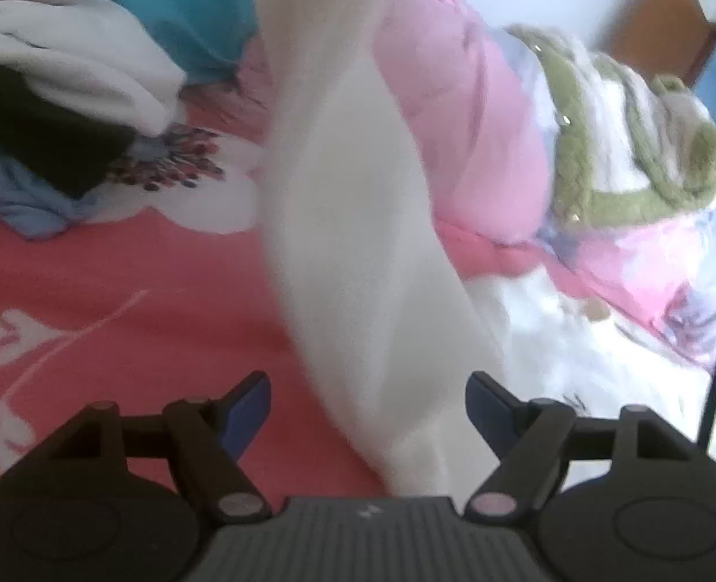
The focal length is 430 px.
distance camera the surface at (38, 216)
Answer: 188 mm
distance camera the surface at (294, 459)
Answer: 176 mm
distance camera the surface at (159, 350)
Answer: 181 mm
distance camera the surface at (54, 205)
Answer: 192 mm
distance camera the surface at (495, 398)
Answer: 117 mm
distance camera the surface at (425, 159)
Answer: 410 mm
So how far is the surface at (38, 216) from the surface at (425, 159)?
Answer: 343 mm
